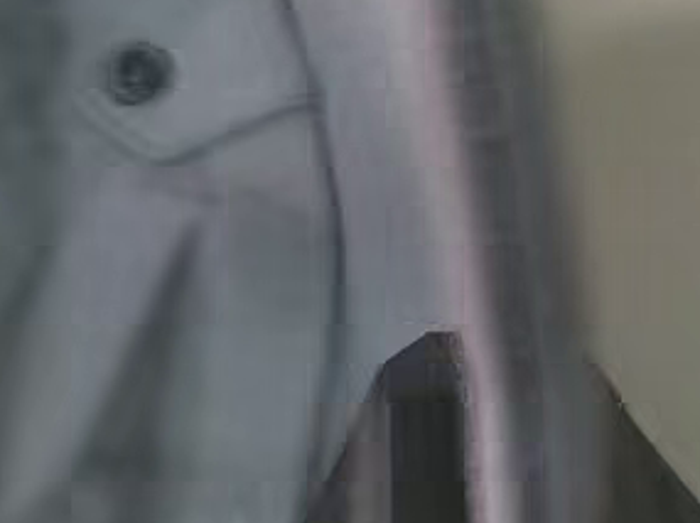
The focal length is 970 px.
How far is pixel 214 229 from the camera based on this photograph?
0.411ft

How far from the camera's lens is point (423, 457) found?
7.1cm

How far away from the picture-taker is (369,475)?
0.07 meters

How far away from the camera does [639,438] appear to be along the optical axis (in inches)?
2.87
